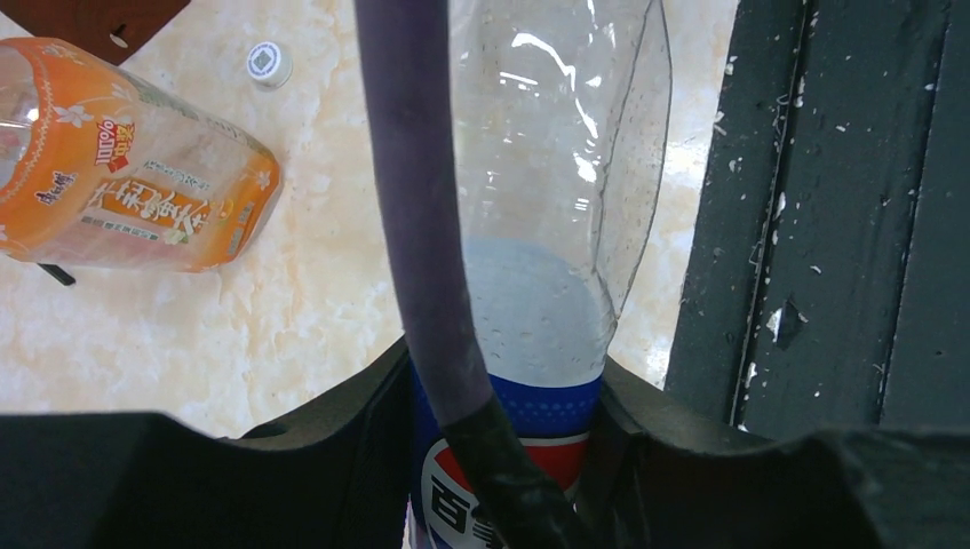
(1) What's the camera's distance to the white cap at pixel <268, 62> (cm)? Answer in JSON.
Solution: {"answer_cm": 35.1}
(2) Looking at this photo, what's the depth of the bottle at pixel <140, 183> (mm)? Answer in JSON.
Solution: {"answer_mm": 253}
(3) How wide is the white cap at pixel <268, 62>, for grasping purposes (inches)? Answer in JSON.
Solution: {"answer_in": 1.4}
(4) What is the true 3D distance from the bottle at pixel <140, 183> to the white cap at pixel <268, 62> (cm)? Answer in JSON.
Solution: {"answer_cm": 14.5}
